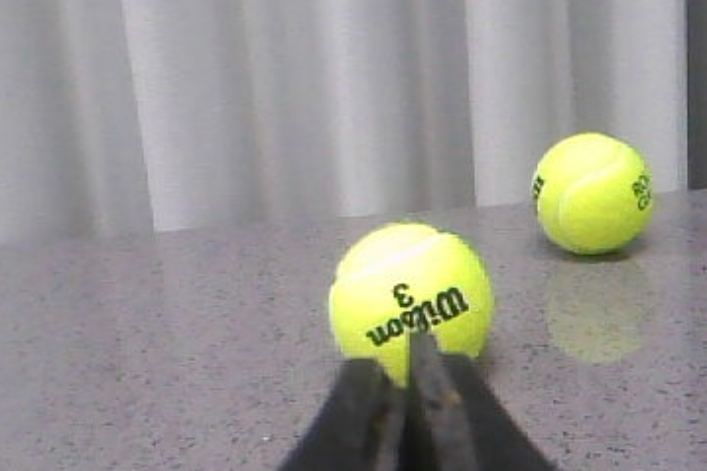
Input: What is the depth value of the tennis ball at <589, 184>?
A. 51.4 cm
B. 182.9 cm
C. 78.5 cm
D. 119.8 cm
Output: A.
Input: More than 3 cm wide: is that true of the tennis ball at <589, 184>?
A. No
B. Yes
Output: B.
